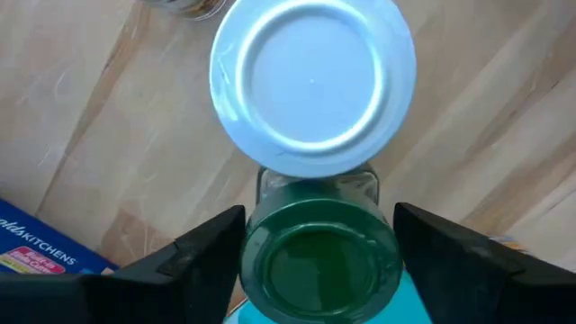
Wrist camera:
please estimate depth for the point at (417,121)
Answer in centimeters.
17.1 centimetres.
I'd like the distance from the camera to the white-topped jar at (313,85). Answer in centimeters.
6.0 centimetres.
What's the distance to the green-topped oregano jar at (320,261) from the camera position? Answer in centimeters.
7.9 centimetres.
